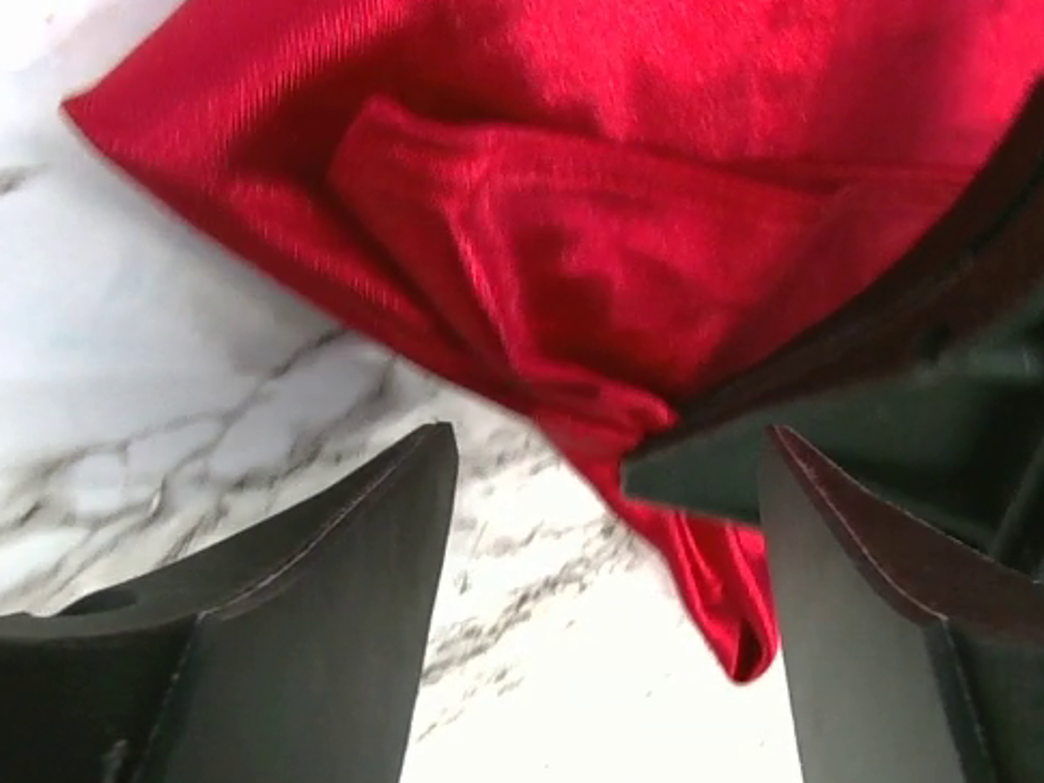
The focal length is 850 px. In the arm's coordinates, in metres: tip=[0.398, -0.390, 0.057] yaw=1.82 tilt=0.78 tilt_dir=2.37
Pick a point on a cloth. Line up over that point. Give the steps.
Cloth: pixel (575, 97)
Going straight down, the gripper lands at: (531, 391)
Gap right in the image ≈ 0.017 m
Gap up in the image ≈ 0.054 m
Image right, in the arm's axes = (cos(yaw), sin(yaw)) = (cos(1.82), sin(1.82)) = (-0.247, 0.969)
Image up, in the arm's axes = (-sin(yaw), cos(yaw)) = (-0.969, -0.247)
Move = gap right × image right + gap up × image up = 0.017 × (-0.247, 0.969) + 0.054 × (-0.969, -0.247) = (-0.057, 0.003) m
Target = tip + move = (0.398, -0.390) + (-0.057, 0.003) = (0.341, -0.387) m
Distance to move = √((-0.057)² + 0.003²) = 0.057 m
Already lined up (within 0.02 m)? 0.057 ≥ 0.02, so no
